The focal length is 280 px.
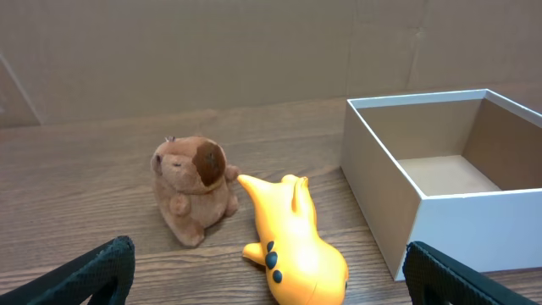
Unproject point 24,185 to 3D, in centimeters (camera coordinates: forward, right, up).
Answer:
(40.9, -37.2, -4.7)

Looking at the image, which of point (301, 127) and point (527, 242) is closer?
point (527, 242)

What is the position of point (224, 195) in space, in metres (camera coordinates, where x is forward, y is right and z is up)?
(0.305, -0.052, -0.046)

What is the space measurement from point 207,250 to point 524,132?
1.221 feet

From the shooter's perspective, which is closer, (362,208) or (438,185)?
(362,208)

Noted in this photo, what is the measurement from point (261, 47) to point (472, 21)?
0.442 metres

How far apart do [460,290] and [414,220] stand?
15.1cm

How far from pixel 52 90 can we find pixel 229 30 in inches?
14.83

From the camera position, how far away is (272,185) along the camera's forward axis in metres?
0.281

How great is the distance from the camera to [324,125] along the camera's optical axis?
1.684 ft

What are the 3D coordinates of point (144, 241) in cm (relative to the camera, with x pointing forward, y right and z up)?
(30.7, -14.3, -9.8)

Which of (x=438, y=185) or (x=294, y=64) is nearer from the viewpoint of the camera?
(x=438, y=185)

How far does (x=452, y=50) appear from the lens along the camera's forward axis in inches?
23.31

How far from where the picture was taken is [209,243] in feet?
0.985

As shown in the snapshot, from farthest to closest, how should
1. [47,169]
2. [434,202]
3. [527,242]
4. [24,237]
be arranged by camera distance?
[47,169]
[24,237]
[527,242]
[434,202]

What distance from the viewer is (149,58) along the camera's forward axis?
1.739 ft

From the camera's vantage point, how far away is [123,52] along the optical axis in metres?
0.518

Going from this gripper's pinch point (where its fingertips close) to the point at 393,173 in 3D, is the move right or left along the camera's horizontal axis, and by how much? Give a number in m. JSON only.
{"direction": "right", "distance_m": 0.105}

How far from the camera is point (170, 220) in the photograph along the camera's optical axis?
280mm

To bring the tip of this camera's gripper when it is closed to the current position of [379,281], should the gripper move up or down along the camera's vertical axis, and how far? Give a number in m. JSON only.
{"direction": "down", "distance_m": 0.085}

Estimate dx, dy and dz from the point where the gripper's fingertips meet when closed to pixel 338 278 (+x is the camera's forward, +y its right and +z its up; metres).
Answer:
(0.105, 0.050, -0.057)

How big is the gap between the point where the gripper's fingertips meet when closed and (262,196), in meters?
0.177

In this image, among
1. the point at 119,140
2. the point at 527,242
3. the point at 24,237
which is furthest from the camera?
the point at 119,140

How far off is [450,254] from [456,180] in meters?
0.170

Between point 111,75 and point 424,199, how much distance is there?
581 millimetres

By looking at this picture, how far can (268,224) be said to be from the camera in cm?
25.0

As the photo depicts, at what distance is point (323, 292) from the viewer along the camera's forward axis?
0.191 meters
